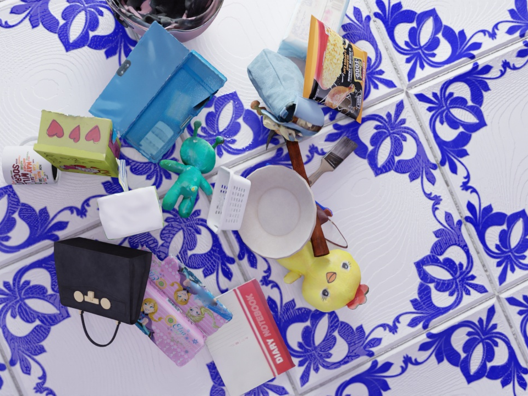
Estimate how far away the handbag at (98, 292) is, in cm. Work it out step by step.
Edge pixels: (101, 241), (101, 347)
Physical size parallel to the image plane ~ 20.4 cm
Apparent size = 347 - 241 = 106 px
Focal length ~ 500 px
Depth = focal length * physical size / apparent size = 500 * 20.4 / 106 = 96.2 cm
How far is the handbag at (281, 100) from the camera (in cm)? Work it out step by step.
Edge pixels: (262, 50), (310, 136)
Physical size parallel to the image plane ~ 19.9 cm
Apparent size = sqrt((310 - 262)**2 + (136 - 50)**2) = 98 px
Depth = focal length * physical size / apparent size = 500 * 19.9 / 98 = 101.5 cm
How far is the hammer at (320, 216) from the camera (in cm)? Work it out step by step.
Edge pixels: (269, 133), (324, 255)
Physical size parallel to the image plane ~ 27.5 cm
Apparent size = sqrt((324 - 269)**2 + (255 - 133)**2) = 134 px
Depth = focal length * physical size / apparent size = 500 * 27.5 / 134 = 102.6 cm
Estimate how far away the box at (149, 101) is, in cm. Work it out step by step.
Edge pixels: (197, 52), (126, 142)
Physical size parallel to the image plane ~ 22.2 cm
Apparent size = sqrt((197 - 126)**2 + (142 - 52)**2) = 115 px
Depth = focal length * physical size / apparent size = 500 * 22.2 / 115 = 96.5 cm
